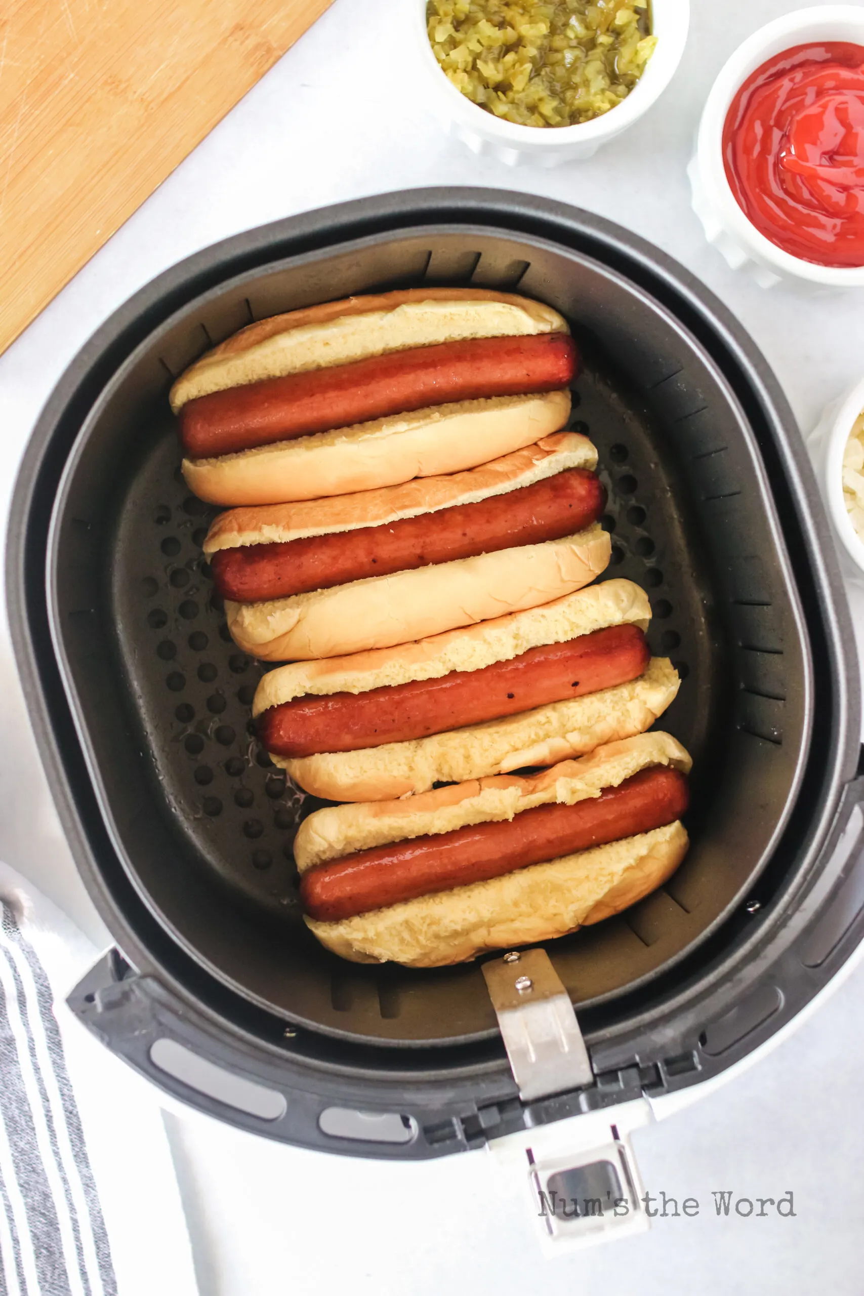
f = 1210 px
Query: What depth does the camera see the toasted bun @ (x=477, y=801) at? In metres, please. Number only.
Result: 0.425
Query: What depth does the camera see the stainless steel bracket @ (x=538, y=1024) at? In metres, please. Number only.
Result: 0.373
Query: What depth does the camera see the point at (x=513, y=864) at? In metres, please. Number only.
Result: 0.418
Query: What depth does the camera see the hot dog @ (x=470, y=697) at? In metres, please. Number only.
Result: 0.424
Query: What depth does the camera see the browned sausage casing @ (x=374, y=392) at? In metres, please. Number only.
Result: 0.421
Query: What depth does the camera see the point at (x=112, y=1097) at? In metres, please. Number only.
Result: 0.454
